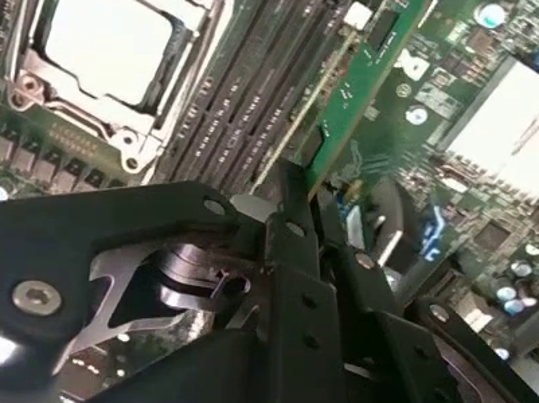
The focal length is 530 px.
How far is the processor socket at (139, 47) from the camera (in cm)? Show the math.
Actual size ≈ 7.7 cm
Opposite edges: (21, 10), (205, 69)
Size in the image = √((205 − 21)² + (69 − 10)²) = 193 px
Depth = focal length × actual size / size in the image = 530 × 7.7 / 193 = 21.1 cm
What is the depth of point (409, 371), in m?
0.088
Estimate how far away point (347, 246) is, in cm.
13.6
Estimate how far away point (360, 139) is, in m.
0.224
